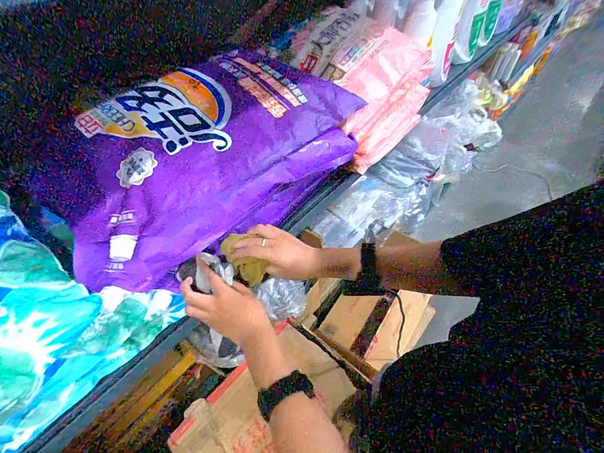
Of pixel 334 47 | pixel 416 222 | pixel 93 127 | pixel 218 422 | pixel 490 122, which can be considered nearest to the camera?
pixel 93 127

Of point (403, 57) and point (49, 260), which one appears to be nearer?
point (49, 260)

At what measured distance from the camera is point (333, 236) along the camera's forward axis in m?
0.833

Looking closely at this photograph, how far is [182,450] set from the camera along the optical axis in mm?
539

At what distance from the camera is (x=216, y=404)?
582 mm

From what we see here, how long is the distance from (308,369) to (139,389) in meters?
0.378

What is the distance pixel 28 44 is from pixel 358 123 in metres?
0.522

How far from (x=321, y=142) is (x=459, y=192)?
5.012 ft

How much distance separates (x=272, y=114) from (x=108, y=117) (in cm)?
24.8

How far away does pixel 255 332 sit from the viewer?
1.404ft

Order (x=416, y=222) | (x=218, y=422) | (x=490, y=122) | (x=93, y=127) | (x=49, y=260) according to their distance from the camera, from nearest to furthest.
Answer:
(x=49, y=260), (x=93, y=127), (x=218, y=422), (x=416, y=222), (x=490, y=122)

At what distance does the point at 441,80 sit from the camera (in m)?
0.985

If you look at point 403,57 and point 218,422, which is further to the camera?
point 403,57

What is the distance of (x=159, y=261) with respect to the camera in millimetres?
396

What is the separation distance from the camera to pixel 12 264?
0.356 m

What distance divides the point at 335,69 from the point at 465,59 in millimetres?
747

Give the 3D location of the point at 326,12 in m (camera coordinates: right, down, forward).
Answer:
(0.055, -0.470, 0.654)

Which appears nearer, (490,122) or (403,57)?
(403,57)

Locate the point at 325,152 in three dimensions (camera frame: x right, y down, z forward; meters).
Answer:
(0.044, -0.135, 0.545)

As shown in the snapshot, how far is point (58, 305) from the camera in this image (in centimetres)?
33.6

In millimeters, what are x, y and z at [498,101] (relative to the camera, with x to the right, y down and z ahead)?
(1155, -736, 1744)

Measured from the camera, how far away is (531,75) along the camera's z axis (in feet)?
6.476

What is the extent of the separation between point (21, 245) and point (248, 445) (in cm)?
49.2
